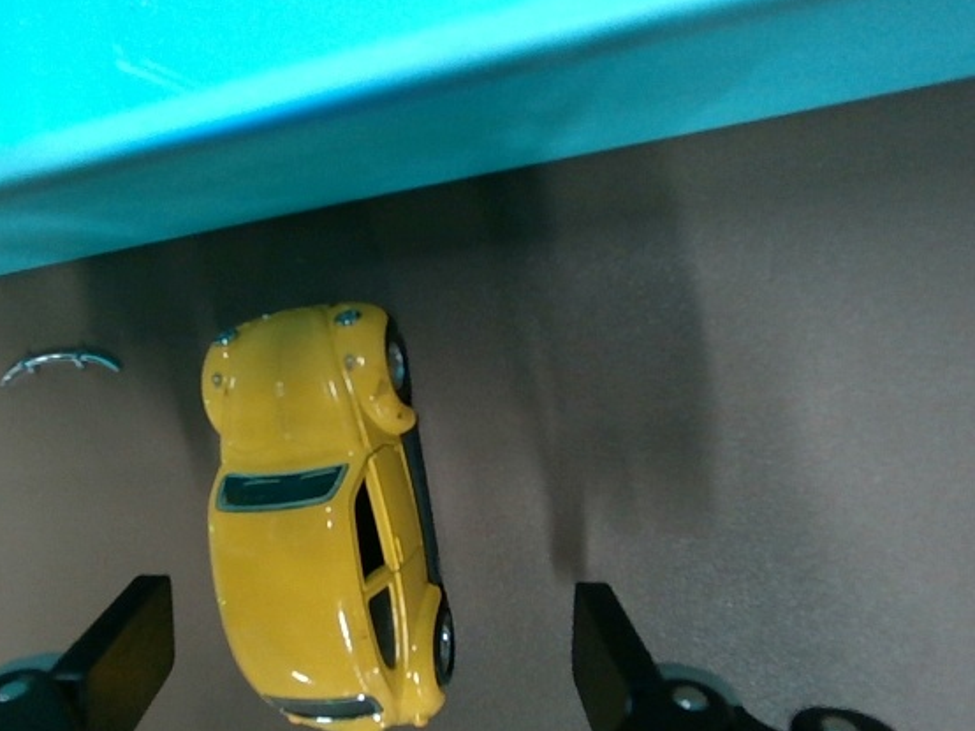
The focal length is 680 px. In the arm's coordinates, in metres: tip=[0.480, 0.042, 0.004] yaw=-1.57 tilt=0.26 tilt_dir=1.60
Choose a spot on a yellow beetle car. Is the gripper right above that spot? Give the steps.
Yellow beetle car: pixel (331, 599)
Going straight down, the gripper lands at: (374, 619)
Error right in the picture ≈ -0.002 m
Error up in the picture ≈ 0.016 m
Picture right, in the arm's axes = (cos(yaw), sin(yaw)) = (cos(-1.57), sin(-1.57)) = (0.001, -1.000)
Picture up, in the arm's axes = (-sin(yaw), cos(yaw)) = (1.000, 0.001)
Move = error right × picture right + error up × picture up = -0.002 × (0.001, -1.000) + 0.016 × (1.000, 0.001) = (0.016, 0.002) m
Target = tip + move = (0.480, 0.042) + (0.016, 0.002) = (0.496, 0.044) m
Distance to move = √(0.016² + 0.002²) = 0.016 m
Lined up (within 0.02 m)? 0.016 < 0.02, so yes
